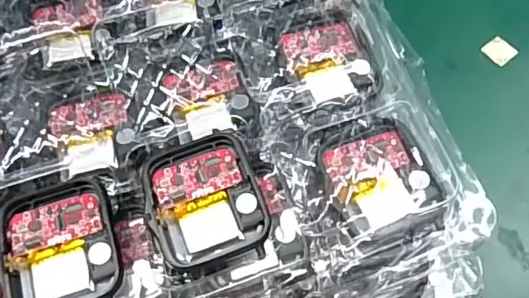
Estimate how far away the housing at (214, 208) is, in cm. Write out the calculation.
Edge pixels: (183, 145), (222, 259)
True span: about 4.2 cm
Apparent span = sqrt((222 - 183)^2 + (259 - 145)^2) = 120 px
Focal length: about 510 px
Depth = focal length * true span / apparent span = 510 * 4.2 / 120 = 17.9 cm
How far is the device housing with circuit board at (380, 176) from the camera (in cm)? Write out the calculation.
Edge pixels: (351, 121), (411, 226)
True span: about 4.4 cm
Apparent span = sqrt((411 - 351)^2 + (226 - 121)^2) = 121 px
Depth = focal length * true span / apparent span = 510 * 4.4 / 121 = 18.5 cm
